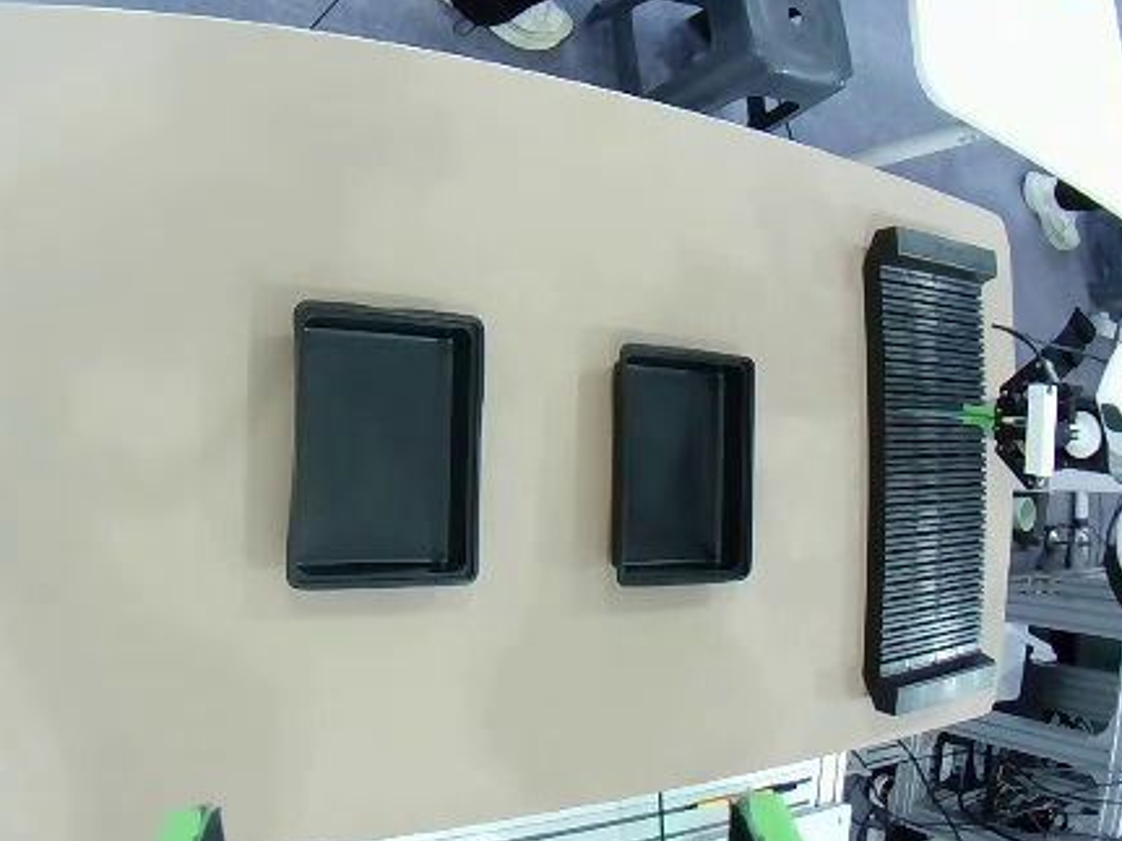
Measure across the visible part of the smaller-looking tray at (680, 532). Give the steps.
Actual size ~ 19.1 cm
Edge pixels: (680, 585), (685, 351)
Size in the image = sqrt((685 - 680)**2 + (585 - 351)**2) = 234 px
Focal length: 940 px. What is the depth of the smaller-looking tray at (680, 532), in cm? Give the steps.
Distance = focal length * actual size / size in the image = 940 * 19.1 / 234 = 76.7 cm
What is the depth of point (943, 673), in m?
0.896
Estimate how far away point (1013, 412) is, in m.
0.711
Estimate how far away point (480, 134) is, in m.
0.670
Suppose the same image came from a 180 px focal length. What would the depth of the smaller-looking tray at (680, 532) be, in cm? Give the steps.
Distance = focal length * actual size / size in the image = 180 * 19.1 / 234 = 14.7 cm
